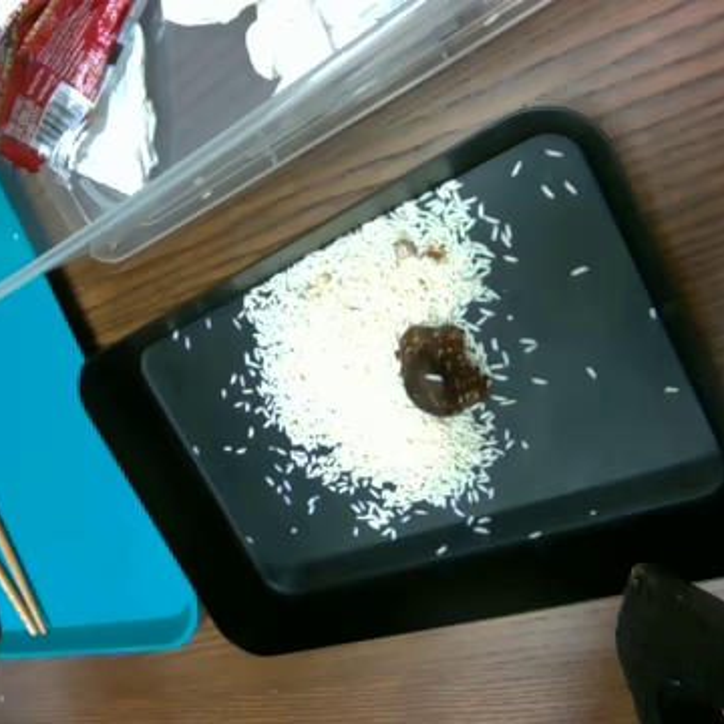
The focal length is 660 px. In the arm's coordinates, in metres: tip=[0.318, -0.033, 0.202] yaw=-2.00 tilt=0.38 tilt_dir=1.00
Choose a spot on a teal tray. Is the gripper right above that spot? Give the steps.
Teal tray: pixel (119, 602)
Spot straight below the gripper: (490, 274)
Offset right in the picture: about -0.223 m
Offset up in the picture: about -0.252 m
Picture right, in the arm's axes = (cos(yaw), sin(yaw)) = (cos(-2.00), sin(-2.00)) = (-0.416, -0.909)
Picture up, in the arm's axes = (-sin(yaw), cos(yaw)) = (0.909, -0.416)
Move = offset right * picture right + offset up * picture up = -0.223 * (-0.416, -0.909) + (-0.252) * (0.909, -0.416) = (-0.136, 0.308) m
New position = tip + move = (0.318, -0.033) + (-0.136, 0.308) = (0.182, 0.275) m
Distance to move = sqrt((-0.136)^2 + 0.308^2) = 0.337 m
Lined up (within 0.02 m)? 0.337 >= 0.02, so no
